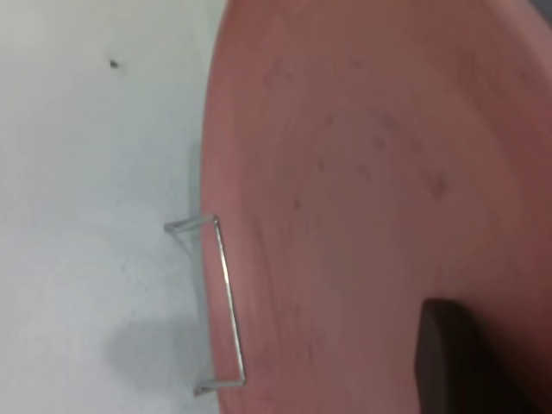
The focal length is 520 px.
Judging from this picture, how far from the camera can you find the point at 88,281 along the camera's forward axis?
0.271 m

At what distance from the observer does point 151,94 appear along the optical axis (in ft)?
0.985

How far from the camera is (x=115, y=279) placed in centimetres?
27.5

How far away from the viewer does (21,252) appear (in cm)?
26.5

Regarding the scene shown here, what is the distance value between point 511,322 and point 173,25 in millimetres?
266

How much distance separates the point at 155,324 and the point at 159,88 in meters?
0.133

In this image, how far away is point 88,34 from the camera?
0.297 m

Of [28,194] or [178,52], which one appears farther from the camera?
[178,52]

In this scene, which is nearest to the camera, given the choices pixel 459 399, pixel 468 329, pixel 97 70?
pixel 459 399

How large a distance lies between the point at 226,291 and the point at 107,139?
0.349 ft

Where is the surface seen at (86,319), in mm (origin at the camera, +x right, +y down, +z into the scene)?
(-93, 55, 267)

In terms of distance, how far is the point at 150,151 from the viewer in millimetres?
294

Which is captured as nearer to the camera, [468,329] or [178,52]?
[468,329]

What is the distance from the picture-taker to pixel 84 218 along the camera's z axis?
0.907ft

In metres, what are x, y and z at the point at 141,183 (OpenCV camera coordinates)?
(-0.072, -0.015, 0.288)

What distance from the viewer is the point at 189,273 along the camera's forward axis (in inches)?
11.25

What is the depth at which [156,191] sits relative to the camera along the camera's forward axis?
0.952 feet

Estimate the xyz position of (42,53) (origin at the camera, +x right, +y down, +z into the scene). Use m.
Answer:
(-0.124, -0.086, 0.288)

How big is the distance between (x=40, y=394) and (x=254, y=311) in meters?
0.111

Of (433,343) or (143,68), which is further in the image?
(143,68)

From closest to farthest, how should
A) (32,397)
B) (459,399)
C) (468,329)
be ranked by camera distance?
(459,399) < (468,329) < (32,397)

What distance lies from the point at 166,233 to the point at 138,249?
0.017 metres

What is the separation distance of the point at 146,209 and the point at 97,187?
0.027 meters
